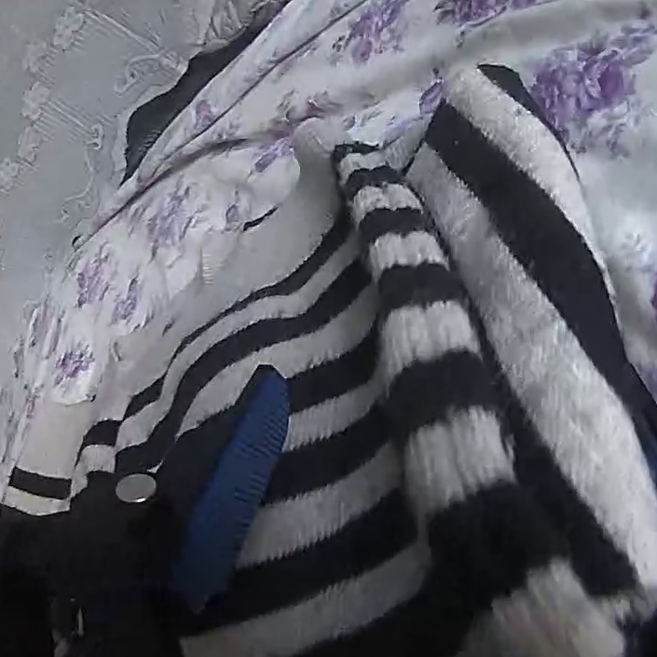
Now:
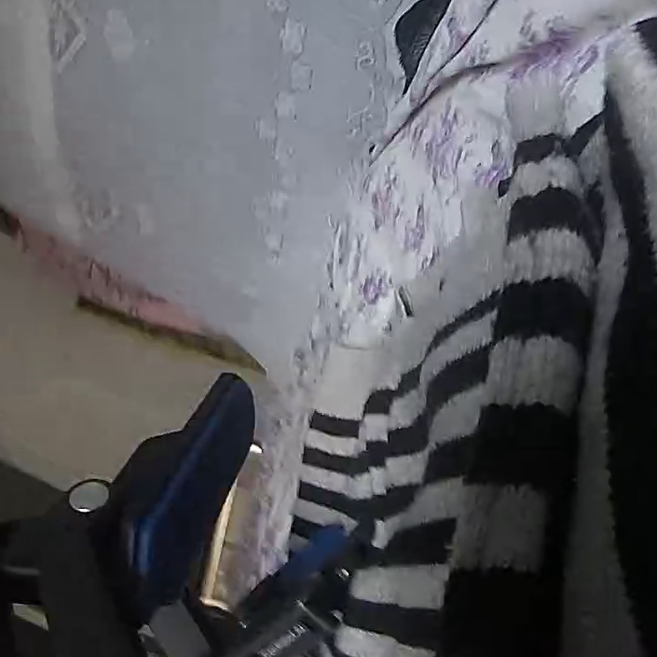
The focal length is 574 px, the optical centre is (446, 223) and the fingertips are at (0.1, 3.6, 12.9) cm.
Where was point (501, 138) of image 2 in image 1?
[240, 201]
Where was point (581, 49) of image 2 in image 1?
[341, 119]
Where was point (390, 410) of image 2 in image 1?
[117, 437]
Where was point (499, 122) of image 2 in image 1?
[240, 187]
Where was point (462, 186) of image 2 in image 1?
[191, 247]
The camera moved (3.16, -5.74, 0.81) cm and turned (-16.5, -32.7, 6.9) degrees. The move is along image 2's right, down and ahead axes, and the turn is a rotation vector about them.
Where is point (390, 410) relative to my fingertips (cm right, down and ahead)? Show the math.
Same point in image 1: (117, 437)
Lens distortion: too large to triangulate
Depth by eye ≈ 26.5 cm
Right of the camera ≈ -2.7 cm
Down from the camera ≈ 9.0 cm
From the fingertips = (right, down, depth) - fingertips = (-2.7, 9.0, 26.5) - (0.1, 3.6, 12.9) = (-2.8, 5.4, 13.6) cm
Would the fingertips close on that exact spot? no
